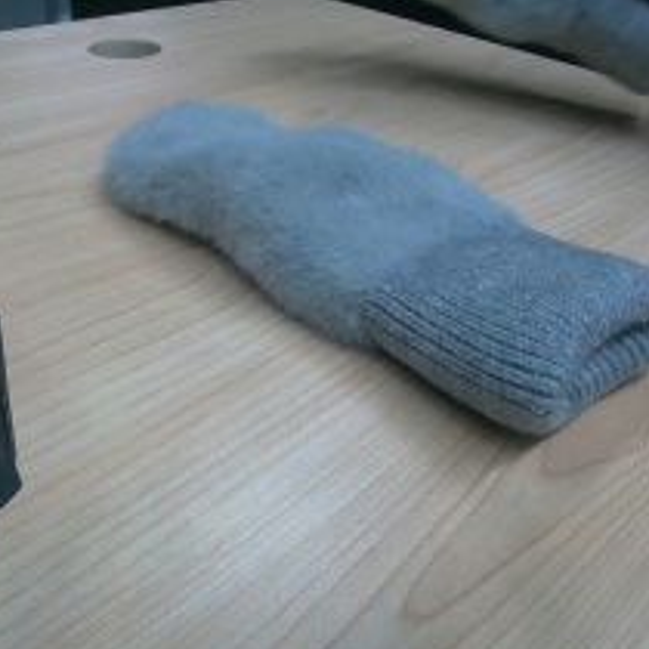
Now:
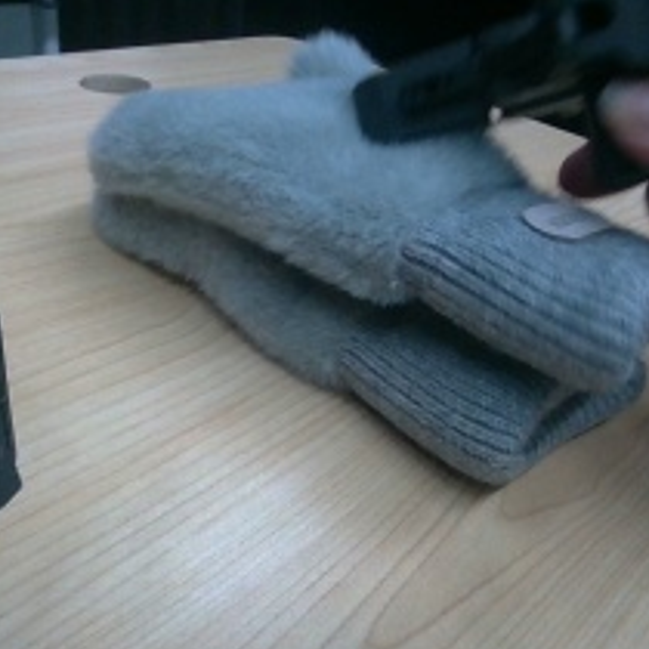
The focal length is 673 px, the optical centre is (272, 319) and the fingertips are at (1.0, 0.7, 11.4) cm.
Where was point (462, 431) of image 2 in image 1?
[498, 376]
